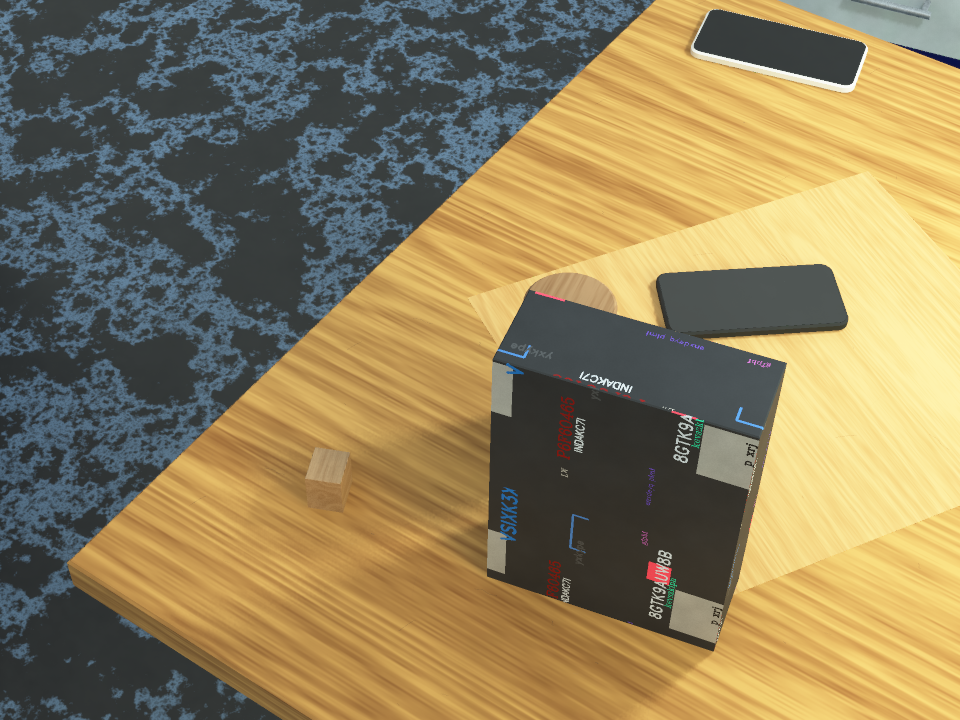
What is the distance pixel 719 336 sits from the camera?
123.9 centimetres

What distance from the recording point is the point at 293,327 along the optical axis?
6.967 feet

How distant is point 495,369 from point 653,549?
0.528ft

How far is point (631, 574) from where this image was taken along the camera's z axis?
3.367ft

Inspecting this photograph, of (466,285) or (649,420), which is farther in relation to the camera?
(466,285)

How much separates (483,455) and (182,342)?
1.022m

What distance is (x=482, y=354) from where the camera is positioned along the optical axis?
1.227 metres

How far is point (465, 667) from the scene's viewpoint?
3.421ft

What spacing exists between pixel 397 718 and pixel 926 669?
341mm

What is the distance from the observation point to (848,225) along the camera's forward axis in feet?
4.361

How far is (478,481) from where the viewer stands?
1.145 m

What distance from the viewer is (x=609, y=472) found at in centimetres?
96.3

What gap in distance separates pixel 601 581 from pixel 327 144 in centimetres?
143.8

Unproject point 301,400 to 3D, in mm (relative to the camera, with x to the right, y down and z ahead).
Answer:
(-131, 30, 1194)

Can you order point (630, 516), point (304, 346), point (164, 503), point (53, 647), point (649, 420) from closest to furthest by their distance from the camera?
point (649, 420)
point (630, 516)
point (164, 503)
point (304, 346)
point (53, 647)

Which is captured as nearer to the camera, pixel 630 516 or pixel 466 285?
pixel 630 516

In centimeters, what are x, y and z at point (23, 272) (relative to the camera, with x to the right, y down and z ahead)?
(-61.4, -11.8, 218.6)
